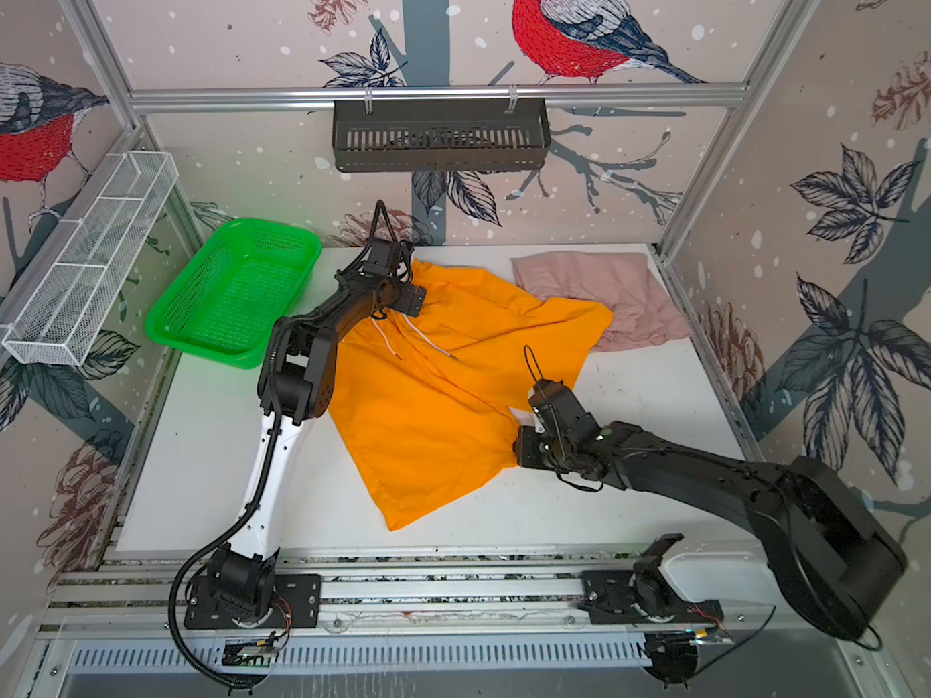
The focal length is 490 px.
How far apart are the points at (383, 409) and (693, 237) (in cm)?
85.4
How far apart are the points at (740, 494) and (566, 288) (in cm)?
67.5
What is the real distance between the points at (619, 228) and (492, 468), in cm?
70.3
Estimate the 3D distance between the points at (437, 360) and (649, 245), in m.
0.674
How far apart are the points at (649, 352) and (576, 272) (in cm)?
23.7
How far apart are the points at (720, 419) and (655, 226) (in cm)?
49.6
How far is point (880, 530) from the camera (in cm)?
44.3
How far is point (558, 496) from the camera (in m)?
0.849
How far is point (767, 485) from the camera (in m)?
0.467
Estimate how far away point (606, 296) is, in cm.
109.0
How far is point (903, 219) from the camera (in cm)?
64.5
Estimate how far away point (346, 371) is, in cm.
98.9
